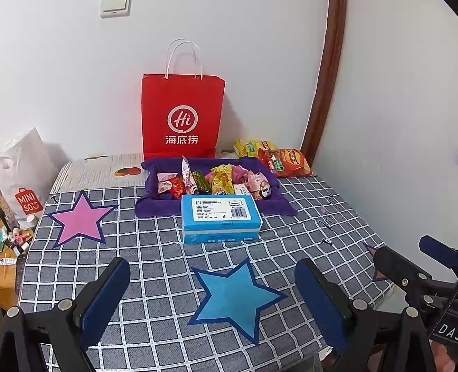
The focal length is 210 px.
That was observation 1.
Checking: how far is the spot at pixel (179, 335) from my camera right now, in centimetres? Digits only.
24.9

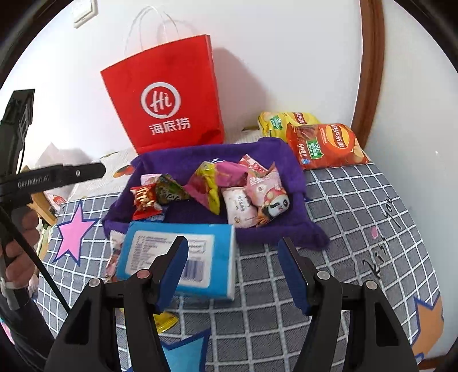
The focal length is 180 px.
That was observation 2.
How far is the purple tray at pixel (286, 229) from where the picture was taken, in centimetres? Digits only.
22.6

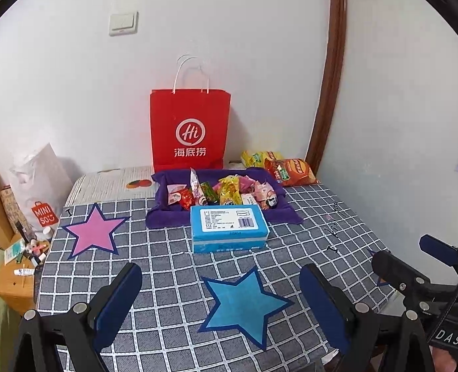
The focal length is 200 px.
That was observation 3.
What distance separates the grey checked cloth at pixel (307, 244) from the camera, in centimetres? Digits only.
45.6

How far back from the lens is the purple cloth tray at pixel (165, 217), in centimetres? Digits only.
44.1

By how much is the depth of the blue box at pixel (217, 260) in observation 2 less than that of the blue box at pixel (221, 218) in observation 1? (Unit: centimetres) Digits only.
21.9

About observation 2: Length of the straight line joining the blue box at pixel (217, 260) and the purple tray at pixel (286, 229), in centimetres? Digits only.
10.2

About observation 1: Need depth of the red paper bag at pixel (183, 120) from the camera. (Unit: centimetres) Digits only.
56.6

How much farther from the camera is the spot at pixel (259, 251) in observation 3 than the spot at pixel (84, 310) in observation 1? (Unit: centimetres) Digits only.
35.9

